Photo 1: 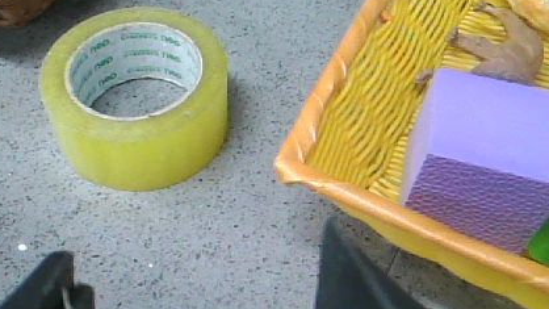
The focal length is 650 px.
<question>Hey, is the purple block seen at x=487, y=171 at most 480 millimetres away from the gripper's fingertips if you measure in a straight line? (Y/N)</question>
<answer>Y</answer>
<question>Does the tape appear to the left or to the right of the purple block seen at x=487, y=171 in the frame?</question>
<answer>Left</answer>
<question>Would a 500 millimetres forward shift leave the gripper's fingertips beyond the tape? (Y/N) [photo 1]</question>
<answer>Y</answer>
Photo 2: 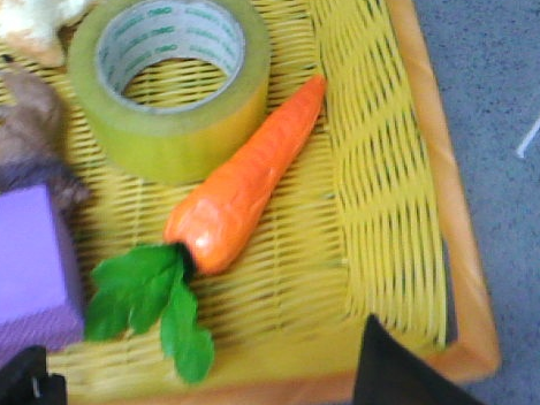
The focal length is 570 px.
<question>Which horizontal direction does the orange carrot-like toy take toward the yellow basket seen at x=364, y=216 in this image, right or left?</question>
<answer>Right</answer>
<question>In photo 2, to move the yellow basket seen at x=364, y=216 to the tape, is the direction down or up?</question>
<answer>Up</answer>
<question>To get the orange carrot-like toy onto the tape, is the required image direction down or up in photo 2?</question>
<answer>Up</answer>
